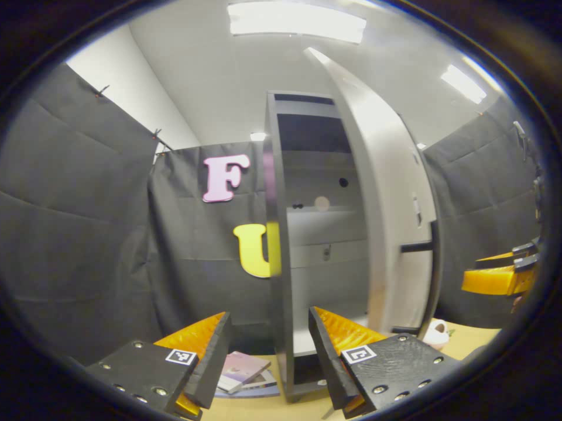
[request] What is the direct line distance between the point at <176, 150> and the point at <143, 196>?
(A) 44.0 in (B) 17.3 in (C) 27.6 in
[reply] B
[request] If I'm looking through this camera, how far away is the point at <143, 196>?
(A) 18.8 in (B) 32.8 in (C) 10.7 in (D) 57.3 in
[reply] B
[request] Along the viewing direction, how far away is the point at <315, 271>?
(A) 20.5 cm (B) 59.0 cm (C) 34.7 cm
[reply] B
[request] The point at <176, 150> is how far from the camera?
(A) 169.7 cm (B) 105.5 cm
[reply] B
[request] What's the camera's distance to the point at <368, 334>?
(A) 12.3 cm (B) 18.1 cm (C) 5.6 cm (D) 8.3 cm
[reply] D
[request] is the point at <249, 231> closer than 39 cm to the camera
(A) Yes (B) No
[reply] B
